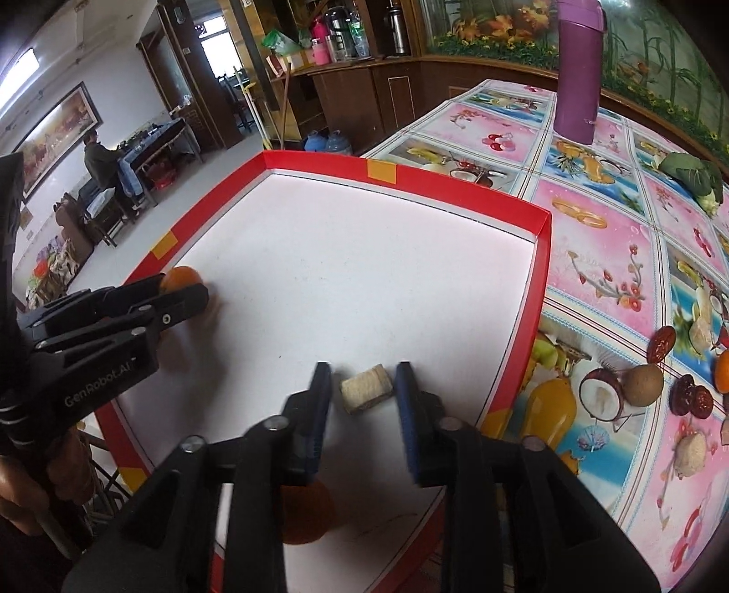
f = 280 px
Between the flowered worktop at 592,219 and the point at 305,503, the greater distance from the camera belongs to the flowered worktop at 592,219.
As far as I can tell, the point at 466,492 is 49 millimeters from the camera.
The distance from the camera to the point at 172,420 is 130 millimeters.
